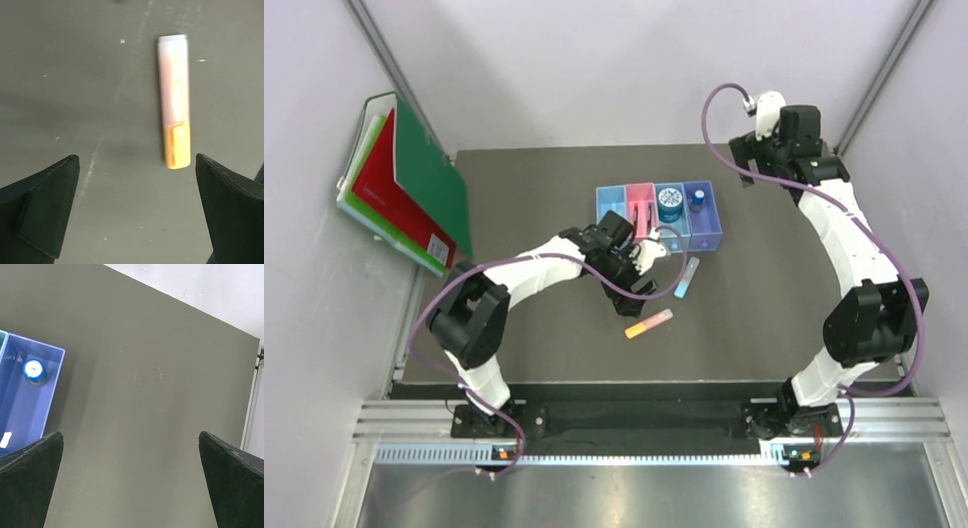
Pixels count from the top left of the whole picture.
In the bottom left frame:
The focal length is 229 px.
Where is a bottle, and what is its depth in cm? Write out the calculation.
Position in the image: (35, 370)
Edges: (27, 379), (42, 363)
Apparent size = sqrt((42 - 27)^2 + (379 - 363)^2) = 22 px
Actual size ≈ 2.9 cm
Distance from the camera = focal length * actual size / apparent size = 229 * 2.9 / 22 = 30.2 cm
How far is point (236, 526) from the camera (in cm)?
9.6
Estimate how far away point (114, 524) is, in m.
0.38
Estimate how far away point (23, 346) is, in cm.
32.9
